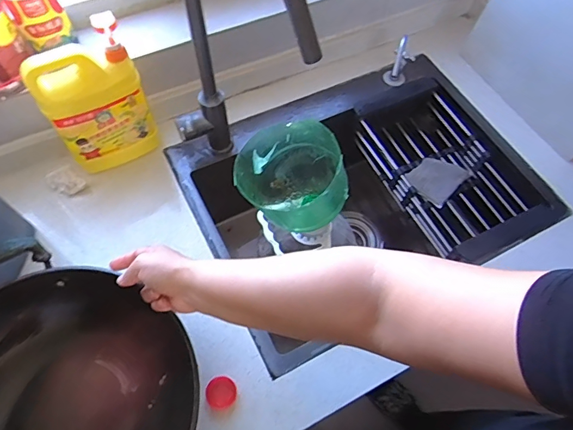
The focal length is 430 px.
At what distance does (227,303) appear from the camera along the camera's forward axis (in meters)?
0.417

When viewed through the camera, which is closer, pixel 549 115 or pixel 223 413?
pixel 223 413

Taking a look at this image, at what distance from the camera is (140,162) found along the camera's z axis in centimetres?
76.9

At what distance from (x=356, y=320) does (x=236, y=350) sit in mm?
308

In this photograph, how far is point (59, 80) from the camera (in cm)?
58.7

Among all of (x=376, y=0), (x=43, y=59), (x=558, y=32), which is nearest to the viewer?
(x=43, y=59)

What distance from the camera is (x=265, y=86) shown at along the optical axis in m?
0.874

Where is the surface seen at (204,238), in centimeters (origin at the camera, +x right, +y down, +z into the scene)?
(-13.3, 3.9, 69.3)

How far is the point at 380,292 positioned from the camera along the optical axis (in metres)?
0.340

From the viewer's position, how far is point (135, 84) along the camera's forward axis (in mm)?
645

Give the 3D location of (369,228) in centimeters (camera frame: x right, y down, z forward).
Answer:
(18.4, 2.9, 93.9)

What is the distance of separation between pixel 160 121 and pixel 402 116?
0.505 metres

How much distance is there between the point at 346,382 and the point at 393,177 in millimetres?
415

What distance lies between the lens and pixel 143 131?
72.0 centimetres

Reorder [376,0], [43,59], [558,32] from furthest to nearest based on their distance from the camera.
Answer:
1. [376,0]
2. [558,32]
3. [43,59]

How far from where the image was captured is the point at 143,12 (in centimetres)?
76.0

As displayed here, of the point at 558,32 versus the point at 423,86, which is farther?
the point at 423,86

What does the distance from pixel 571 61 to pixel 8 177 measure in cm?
100.7

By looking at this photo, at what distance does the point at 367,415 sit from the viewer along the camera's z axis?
4.361 ft

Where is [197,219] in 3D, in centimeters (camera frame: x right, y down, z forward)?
(-14.9, 0.7, 71.1)

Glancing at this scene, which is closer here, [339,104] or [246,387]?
[246,387]

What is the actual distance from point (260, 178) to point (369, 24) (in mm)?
551

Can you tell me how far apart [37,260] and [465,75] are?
33.03 inches
